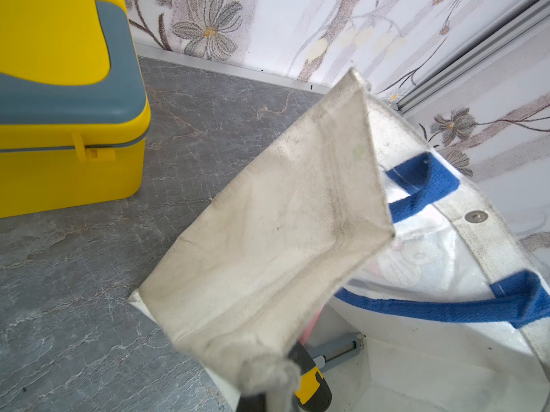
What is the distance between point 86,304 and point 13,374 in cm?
6.0

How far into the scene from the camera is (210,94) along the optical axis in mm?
315

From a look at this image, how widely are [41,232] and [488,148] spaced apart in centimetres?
83.6

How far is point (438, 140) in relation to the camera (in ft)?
2.156

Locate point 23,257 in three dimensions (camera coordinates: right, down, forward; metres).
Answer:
(-0.215, 0.041, 0.189)

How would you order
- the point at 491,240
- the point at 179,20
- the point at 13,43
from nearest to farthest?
the point at 13,43, the point at 491,240, the point at 179,20

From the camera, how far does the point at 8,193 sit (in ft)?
0.525

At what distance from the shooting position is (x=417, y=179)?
0.130 metres

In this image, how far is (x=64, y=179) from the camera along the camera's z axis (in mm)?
170

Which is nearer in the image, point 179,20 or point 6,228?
point 6,228

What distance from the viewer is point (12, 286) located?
0.600 ft

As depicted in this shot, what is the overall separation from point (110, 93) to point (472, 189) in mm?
221

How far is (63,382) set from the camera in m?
0.190

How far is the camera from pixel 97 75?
131mm

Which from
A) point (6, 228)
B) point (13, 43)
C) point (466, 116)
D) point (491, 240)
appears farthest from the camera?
point (466, 116)

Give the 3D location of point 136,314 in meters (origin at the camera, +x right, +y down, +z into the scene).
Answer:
(-0.138, 0.101, 0.225)

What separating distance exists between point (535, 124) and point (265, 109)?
23.44 inches

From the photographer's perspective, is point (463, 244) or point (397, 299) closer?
point (463, 244)

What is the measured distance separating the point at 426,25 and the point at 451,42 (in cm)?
13.3

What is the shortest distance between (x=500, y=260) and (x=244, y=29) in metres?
0.400

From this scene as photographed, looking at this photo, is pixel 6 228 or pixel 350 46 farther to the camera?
pixel 350 46

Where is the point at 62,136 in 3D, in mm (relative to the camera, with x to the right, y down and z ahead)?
(-125, -38, 129)

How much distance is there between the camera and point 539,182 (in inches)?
20.46
